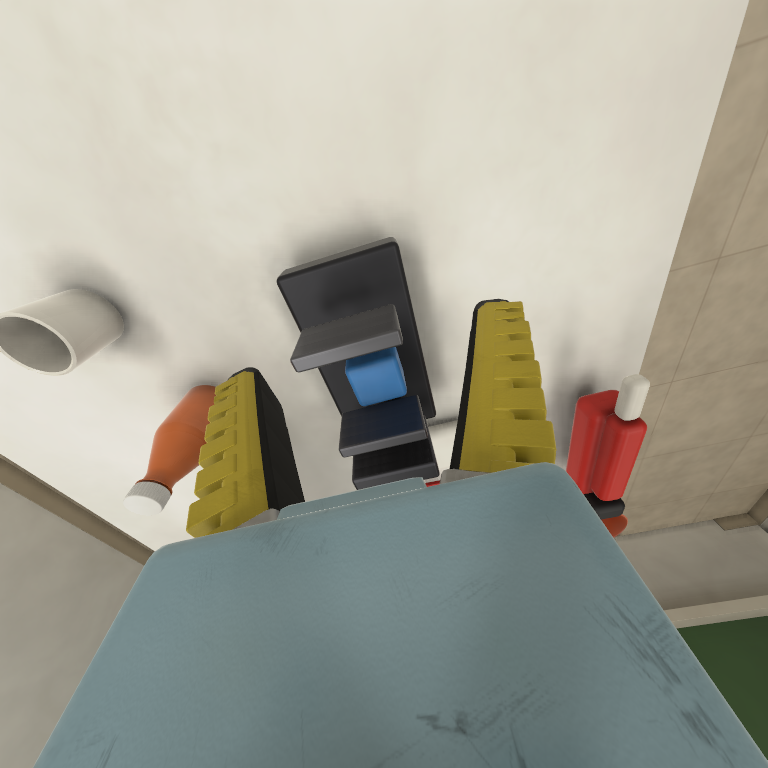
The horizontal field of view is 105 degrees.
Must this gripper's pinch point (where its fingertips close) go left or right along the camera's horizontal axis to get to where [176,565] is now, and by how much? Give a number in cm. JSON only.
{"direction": "left", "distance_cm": 3.0}

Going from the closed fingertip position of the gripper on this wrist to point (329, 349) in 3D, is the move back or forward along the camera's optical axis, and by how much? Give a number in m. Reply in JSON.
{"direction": "forward", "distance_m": 0.074}

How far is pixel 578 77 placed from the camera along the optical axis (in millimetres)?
240

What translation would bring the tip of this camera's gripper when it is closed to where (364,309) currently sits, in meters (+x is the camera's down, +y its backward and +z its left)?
(-0.064, -0.150, 0.012)

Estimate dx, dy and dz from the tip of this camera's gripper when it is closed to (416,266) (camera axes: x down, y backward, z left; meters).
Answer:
(-0.119, -0.180, -0.043)

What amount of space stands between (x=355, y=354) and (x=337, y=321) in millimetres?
50

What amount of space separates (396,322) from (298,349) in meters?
0.08

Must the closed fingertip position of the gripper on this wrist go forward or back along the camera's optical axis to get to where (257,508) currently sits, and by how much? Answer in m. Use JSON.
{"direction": "back", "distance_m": 0.069}

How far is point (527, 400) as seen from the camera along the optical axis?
0.07 meters

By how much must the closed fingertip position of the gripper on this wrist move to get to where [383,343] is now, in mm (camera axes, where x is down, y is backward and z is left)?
(-19, -72, -7)

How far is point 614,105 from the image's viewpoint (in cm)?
25.1

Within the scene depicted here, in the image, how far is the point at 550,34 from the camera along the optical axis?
22.5 cm

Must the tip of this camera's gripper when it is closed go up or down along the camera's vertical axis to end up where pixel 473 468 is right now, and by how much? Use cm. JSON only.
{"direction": "down", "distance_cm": 2.9}

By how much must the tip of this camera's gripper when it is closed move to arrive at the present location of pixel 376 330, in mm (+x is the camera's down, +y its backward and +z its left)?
(-29, -75, -2)

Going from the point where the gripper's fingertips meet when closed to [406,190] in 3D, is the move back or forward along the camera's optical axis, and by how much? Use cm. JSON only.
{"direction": "forward", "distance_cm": 13.9}

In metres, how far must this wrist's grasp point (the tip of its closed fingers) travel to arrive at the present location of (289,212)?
0.23

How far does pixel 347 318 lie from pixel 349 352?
4.8cm

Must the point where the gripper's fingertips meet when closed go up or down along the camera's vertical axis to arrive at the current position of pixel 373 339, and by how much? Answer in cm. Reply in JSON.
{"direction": "up", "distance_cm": 2.2}

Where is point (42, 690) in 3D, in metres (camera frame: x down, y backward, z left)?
(1.521, -1.442, 1.694)

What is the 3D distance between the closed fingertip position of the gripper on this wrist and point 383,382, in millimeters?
144
